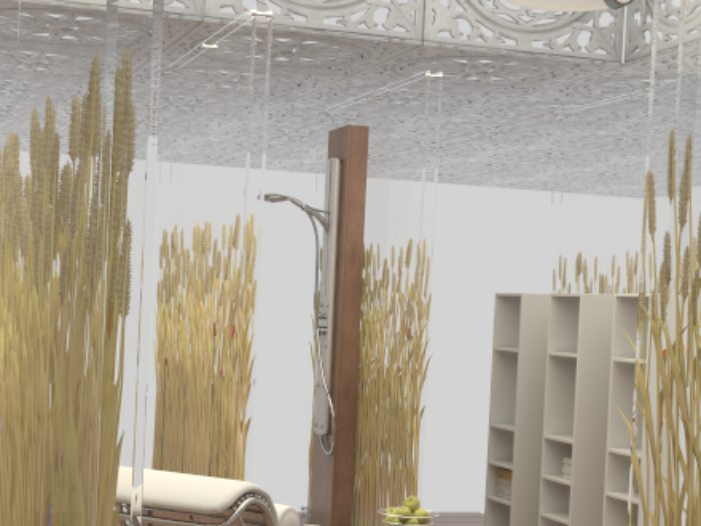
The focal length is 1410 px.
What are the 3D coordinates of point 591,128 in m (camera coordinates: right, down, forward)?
(1.41, -0.78, 8.40)

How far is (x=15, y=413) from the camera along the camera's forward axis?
3075mm

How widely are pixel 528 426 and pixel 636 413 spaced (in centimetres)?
536

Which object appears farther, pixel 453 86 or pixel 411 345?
pixel 453 86

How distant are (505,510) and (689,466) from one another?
5.94 m

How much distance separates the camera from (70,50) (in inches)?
98.7

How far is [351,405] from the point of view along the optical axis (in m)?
8.23

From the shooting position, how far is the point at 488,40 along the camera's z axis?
796 centimetres

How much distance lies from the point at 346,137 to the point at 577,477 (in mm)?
2349

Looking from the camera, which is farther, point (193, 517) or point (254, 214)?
point (254, 214)

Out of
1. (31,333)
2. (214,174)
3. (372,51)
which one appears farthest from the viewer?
(372,51)

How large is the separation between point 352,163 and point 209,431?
7.67ft

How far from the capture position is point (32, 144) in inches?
118

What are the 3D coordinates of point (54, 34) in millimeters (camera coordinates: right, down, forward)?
(-568, -438, 2721)

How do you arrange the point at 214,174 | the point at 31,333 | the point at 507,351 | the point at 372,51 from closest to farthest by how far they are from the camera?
the point at 31,333
the point at 214,174
the point at 372,51
the point at 507,351

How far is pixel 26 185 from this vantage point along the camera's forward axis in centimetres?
306

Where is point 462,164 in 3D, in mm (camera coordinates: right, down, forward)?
(1082, -941, 13801)

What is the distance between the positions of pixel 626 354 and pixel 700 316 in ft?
15.1

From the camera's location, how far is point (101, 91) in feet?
7.15

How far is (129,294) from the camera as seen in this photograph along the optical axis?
2.22 metres

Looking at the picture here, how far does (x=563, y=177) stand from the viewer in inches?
342

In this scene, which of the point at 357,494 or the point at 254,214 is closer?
the point at 254,214

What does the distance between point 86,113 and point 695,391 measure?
4.35 feet
